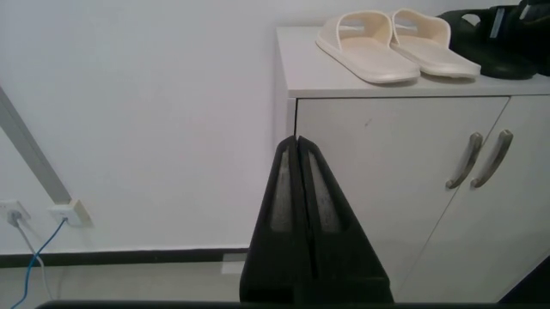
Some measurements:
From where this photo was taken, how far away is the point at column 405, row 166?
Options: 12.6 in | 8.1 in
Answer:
12.6 in
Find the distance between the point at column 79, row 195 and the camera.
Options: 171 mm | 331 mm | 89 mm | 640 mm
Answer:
640 mm
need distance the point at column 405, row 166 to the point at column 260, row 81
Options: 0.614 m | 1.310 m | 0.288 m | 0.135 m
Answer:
0.288 m
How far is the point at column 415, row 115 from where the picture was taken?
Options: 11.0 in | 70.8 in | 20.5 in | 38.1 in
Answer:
11.0 in
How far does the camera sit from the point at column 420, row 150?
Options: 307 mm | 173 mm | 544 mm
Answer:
307 mm
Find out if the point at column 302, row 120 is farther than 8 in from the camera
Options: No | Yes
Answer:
Yes
